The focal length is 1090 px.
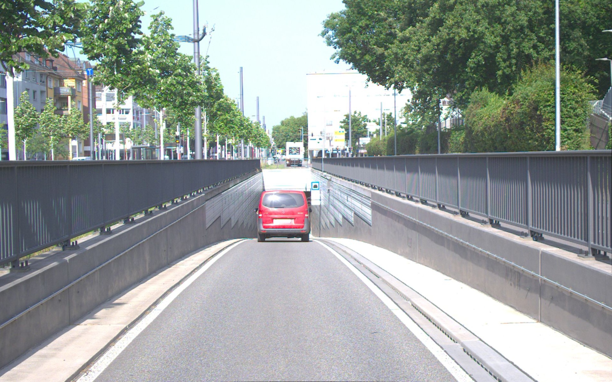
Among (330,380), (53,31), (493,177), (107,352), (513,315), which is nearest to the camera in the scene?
(330,380)

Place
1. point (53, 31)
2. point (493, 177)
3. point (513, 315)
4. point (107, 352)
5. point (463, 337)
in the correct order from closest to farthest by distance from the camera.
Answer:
point (107, 352), point (463, 337), point (513, 315), point (493, 177), point (53, 31)

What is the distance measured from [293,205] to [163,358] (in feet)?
95.2

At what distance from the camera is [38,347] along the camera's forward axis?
949 centimetres

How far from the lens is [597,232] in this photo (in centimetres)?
1020

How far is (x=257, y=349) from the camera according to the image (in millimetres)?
9842

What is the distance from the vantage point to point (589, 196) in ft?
34.6

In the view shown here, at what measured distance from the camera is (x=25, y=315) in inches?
358

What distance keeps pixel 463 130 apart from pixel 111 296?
5144cm

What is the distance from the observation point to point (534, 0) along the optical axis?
5872 cm

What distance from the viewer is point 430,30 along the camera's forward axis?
60285 millimetres

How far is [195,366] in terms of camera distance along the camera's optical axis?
8.87 metres

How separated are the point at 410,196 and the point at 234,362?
17237 mm

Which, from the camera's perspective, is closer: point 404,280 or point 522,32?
point 404,280

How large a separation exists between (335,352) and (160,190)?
11355 millimetres

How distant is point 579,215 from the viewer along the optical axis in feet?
35.6

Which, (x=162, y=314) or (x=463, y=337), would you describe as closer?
(x=463, y=337)

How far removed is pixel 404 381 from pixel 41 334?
337 centimetres

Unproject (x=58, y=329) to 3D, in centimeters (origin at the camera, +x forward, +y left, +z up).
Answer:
(1035, 232, -134)

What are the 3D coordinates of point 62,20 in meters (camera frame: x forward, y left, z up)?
(15.86, 3.50, 2.41)

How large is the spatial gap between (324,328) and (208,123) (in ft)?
136

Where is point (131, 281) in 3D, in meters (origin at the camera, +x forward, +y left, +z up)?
(15.07, 2.38, -1.30)

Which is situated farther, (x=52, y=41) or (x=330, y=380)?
(x=52, y=41)
